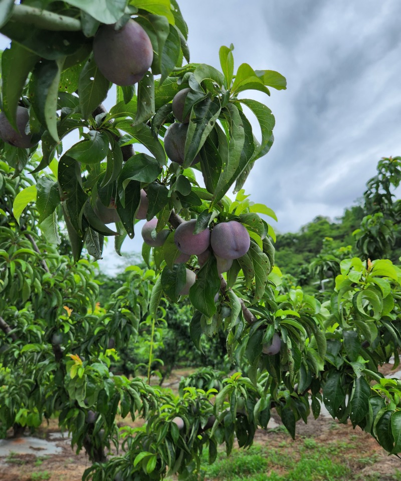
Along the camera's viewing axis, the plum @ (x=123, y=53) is 470 mm out.
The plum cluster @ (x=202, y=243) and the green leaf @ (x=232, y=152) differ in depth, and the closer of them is the green leaf.
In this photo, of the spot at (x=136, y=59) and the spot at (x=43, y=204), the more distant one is the spot at (x=43, y=204).
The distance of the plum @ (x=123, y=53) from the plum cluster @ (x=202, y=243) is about 276 mm.
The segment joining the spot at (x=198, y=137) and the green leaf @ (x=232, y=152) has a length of 42 mm.
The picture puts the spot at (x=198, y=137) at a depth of 549 mm.
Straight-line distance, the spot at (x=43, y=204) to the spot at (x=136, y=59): 273 mm.
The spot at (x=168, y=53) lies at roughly 516 mm from the camera.
